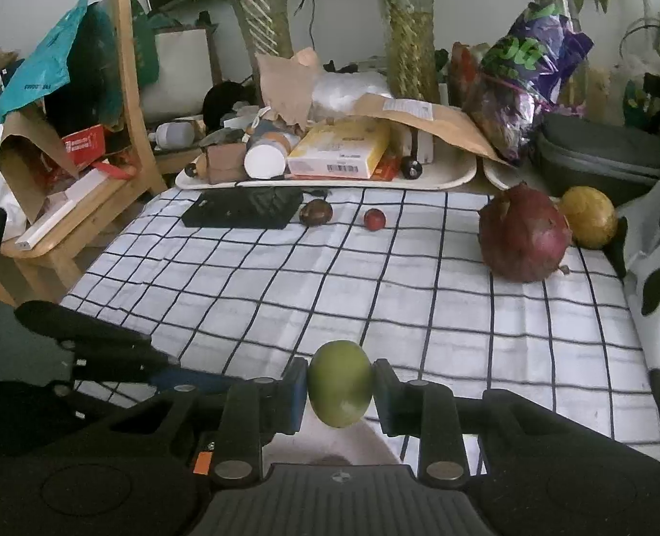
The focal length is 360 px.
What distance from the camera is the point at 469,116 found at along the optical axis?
41.7 centimetres

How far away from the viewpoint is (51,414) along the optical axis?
9.8 cm

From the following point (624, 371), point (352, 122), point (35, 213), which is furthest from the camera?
point (35, 213)

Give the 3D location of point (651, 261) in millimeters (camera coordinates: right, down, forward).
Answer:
(268, -8, 213)

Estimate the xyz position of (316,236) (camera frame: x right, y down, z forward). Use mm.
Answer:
(-14, -32, 361)

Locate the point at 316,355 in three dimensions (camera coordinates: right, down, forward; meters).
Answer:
(-0.005, 0.035, 0.140)

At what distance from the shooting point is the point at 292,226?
38.6cm

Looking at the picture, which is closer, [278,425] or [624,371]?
[278,425]

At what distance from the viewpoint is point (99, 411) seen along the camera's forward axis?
0.114 m

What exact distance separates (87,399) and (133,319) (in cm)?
21.9

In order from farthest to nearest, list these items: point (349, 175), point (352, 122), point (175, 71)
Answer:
point (175, 71), point (352, 122), point (349, 175)

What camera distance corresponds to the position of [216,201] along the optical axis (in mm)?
434

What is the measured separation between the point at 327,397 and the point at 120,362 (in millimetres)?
114

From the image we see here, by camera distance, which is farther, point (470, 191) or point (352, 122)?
point (352, 122)

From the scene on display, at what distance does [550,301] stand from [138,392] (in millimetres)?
337

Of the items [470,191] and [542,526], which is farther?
[470,191]

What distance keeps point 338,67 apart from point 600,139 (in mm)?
844

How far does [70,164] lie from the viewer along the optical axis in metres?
0.678

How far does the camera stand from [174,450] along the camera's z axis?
0.060 meters

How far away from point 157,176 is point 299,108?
0.586 m

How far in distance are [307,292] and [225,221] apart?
16.3 cm

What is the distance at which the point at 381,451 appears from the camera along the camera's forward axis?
6.47 inches

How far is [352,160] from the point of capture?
1.349 ft
